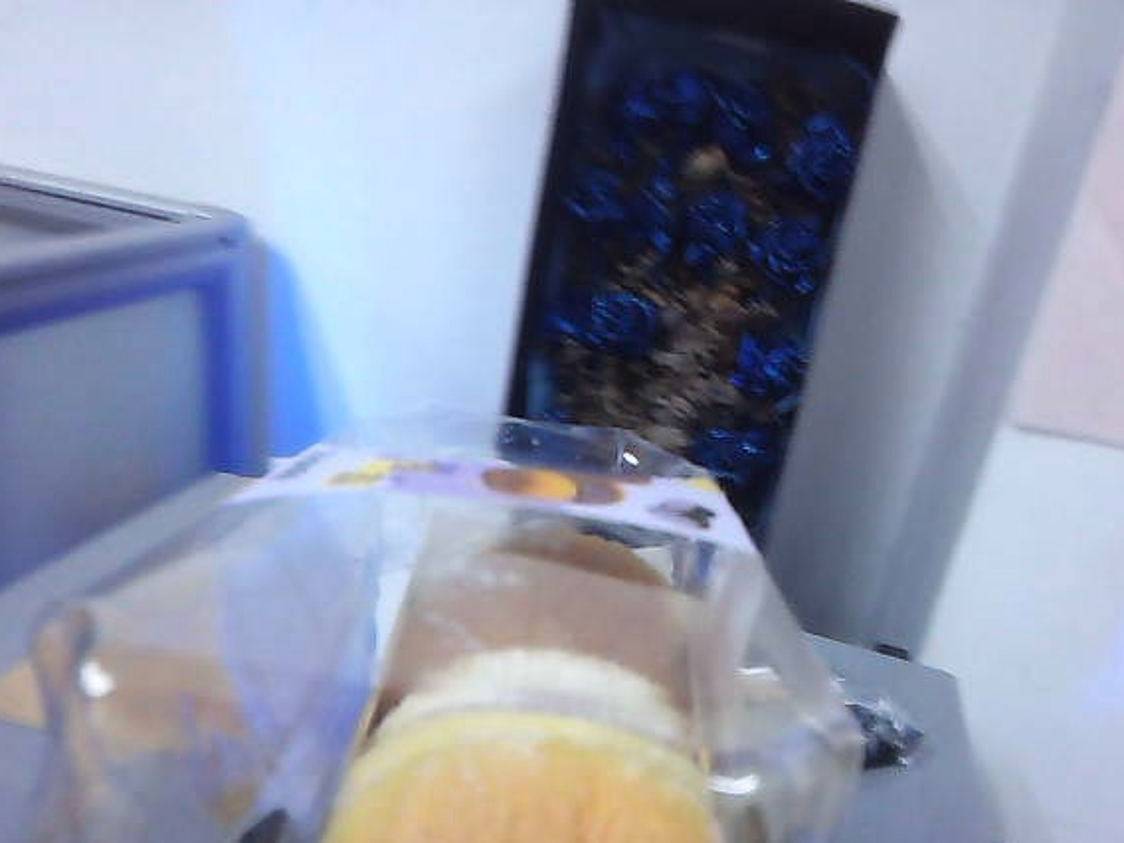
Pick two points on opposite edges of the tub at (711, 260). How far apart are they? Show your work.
True span ≈ 20.7 cm
Edge pixels: (540, 204), (828, 276)
Span in the image = √((828 - 540)² + (276 - 204)²) = 297 px
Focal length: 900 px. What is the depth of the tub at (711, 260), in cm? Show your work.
Distance from the camera = focal length × true span / span in the image = 900 × 20.7 / 297 = 62.7 cm
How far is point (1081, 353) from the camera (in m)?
0.51
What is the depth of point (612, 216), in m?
0.65
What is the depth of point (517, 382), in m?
0.67
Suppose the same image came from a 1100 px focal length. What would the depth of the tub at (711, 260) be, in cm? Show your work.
Distance from the camera = focal length × true span / span in the image = 1100 × 20.7 / 297 = 76.7 cm
